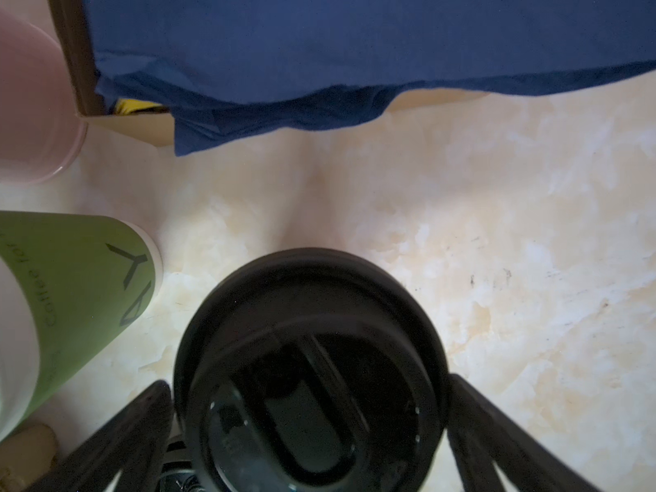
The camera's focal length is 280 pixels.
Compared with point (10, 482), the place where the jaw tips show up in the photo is higher.
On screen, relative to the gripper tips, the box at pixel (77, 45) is higher.
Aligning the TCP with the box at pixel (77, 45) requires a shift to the left.
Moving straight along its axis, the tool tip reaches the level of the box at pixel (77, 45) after 7.4 centimetres.
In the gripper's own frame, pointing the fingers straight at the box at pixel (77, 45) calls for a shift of 9.8 centimetres left and 10.3 centimetres up.
